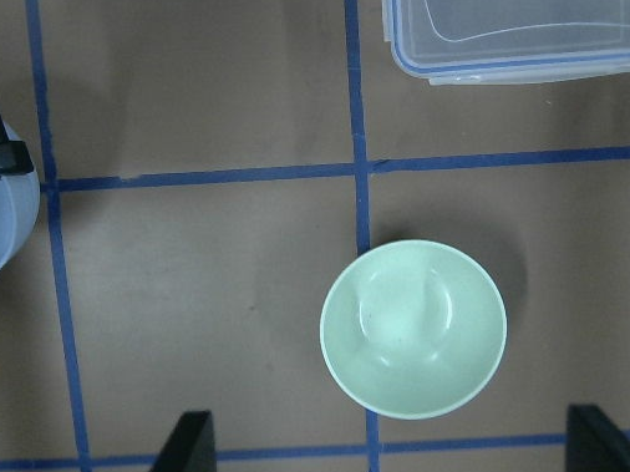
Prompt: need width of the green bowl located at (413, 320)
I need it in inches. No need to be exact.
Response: 5 in

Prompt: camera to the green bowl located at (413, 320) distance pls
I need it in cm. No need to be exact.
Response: 47 cm

